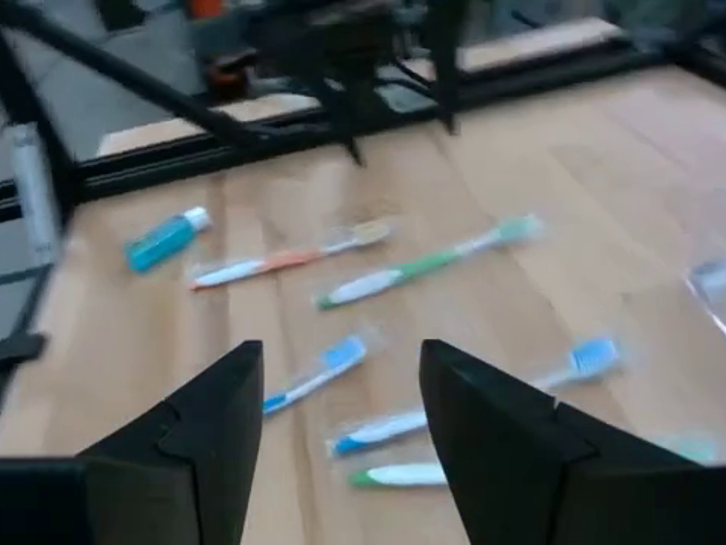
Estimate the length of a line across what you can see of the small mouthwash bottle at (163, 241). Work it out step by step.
Actual span ≈ 9.1 cm
Endpoints: (129, 262), (208, 215)
Apparent span = √((208 - 129)² + (262 - 215)²) = 92 px
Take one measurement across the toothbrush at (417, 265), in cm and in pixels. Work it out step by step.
Actual span ≈ 20.4 cm
Endpoints: (316, 303), (540, 221)
Apparent span = √((540 - 316)² + (303 - 221)²) = 239 px
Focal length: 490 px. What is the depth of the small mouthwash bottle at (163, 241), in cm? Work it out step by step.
Depth = focal length · actual span / apparent span = 490 · 9.1 / 92 = 48.5 cm
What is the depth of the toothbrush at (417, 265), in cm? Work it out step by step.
Depth = focal length · actual span / apparent span = 490 · 20.4 / 239 = 41.8 cm
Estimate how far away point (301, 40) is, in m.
0.244
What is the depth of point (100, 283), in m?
0.463
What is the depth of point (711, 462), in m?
0.254
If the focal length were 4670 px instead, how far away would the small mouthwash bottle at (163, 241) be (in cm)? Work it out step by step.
Depth = focal length · actual span / apparent span = 4670 · 9.1 / 92 = 461.9 cm
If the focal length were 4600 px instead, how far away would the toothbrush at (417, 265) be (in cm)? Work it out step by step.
Depth = focal length · actual span / apparent span = 4600 · 20.4 / 239 = 392.6 cm
